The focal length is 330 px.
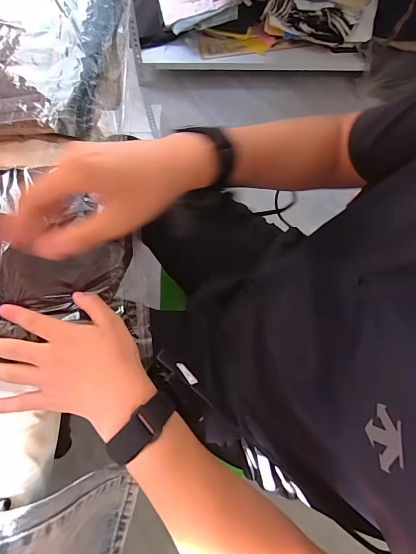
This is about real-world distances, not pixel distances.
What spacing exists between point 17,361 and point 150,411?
14.6cm

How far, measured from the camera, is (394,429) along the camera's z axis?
0.221 meters

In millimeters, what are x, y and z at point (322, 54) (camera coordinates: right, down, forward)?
(457, -898, 1210)

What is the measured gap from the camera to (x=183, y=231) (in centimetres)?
29.3

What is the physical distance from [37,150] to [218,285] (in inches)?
13.35

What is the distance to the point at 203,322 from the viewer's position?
1.773 ft

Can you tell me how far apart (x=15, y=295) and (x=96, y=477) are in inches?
8.83

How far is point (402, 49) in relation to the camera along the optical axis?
116.3cm

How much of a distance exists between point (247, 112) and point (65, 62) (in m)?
1.047

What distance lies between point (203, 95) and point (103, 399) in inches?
48.42

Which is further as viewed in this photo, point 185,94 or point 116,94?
point 185,94

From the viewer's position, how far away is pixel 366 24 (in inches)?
42.92

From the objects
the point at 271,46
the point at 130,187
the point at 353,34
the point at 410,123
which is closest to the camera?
the point at 130,187

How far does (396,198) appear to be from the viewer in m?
0.263

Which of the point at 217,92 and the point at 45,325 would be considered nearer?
the point at 45,325

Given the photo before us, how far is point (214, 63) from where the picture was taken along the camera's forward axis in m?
1.190

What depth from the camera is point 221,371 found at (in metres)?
0.523

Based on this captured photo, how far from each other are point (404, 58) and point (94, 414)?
1.556 metres

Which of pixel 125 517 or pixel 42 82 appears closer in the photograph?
pixel 42 82

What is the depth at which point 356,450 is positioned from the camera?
25.6cm

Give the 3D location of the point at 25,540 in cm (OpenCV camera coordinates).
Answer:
(-16.8, 23.1, 34.1)

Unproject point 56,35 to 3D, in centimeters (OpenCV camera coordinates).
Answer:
(-21.5, -34.3, 39.8)

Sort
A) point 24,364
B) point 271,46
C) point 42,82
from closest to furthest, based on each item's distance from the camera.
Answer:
1. point 24,364
2. point 42,82
3. point 271,46
